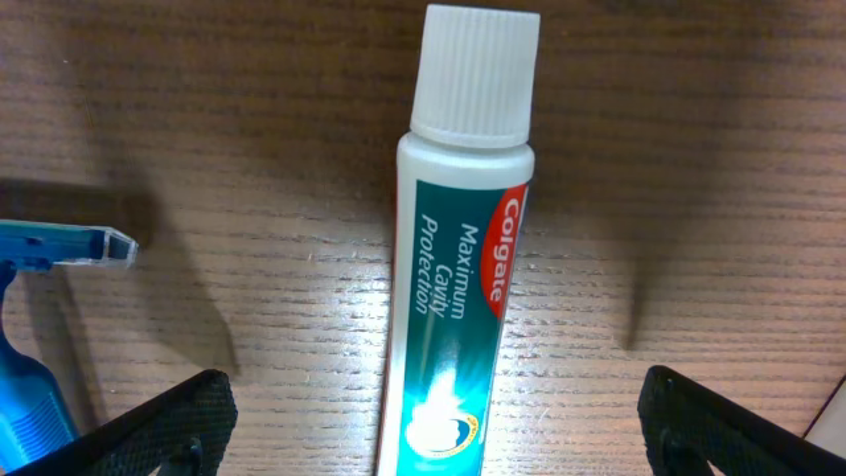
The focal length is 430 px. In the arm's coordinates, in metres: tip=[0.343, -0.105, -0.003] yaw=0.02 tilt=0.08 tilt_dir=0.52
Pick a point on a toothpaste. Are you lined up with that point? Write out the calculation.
Toothpaste: pixel (454, 291)
Going straight down, the gripper lands at: (421, 390)
Offset right in the picture ≈ 0.004 m
Offset up in the picture ≈ 0.034 m
Picture right, in the arm's axes = (cos(yaw), sin(yaw)) = (cos(0.02), sin(0.02)) = (1.000, 0.020)
Picture up, in the arm's axes = (-sin(yaw), cos(yaw)) = (-0.020, 1.000)
Move = offset right × picture right + offset up × picture up = 0.004 × (1.000, 0.020) + 0.034 × (-0.020, 1.000) = (0.003, 0.034) m
Target = tip + move = (0.343, -0.105) + (0.003, 0.034) = (0.346, -0.071) m
Distance to move = √(0.003² + 0.034²) = 0.034 m
Lined up (within 0.02 m)? 0.034 ≥ 0.02, so no
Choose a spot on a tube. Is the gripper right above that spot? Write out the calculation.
Tube: pixel (455, 265)
Going straight down, the gripper lands at: (421, 390)
Offset right in the picture ≈ 0.004 m
Offset up in the picture ≈ 0.039 m
Picture right, in the arm's axes = (cos(yaw), sin(yaw)) = (cos(0.02), sin(0.02)) = (1.000, 0.020)
Picture up, in the arm's axes = (-sin(yaw), cos(yaw)) = (-0.020, 1.000)
Move = offset right × picture right + offset up × picture up = 0.004 × (1.000, 0.020) + 0.039 × (-0.020, 1.000) = (0.003, 0.039) m
Target = tip + move = (0.343, -0.105) + (0.003, 0.039) = (0.346, -0.066) m
Distance to move = √(0.003² + 0.039²) = 0.039 m
Lined up (within 0.02 m)? 0.039 ≥ 0.02, so no
